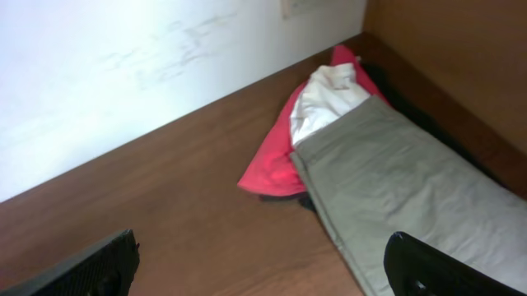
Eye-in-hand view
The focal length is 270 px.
### Quick one: depth of the white cloth at (332, 95)? In m, please. Return JSON.
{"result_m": 0.543}

### Depth to the red cloth at (272, 178), please. In m, please. Return JSON.
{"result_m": 0.509}

### What is the true length of the white cloth at (332, 95), not its size in pixels? In m, please. Return JSON.
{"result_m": 0.153}

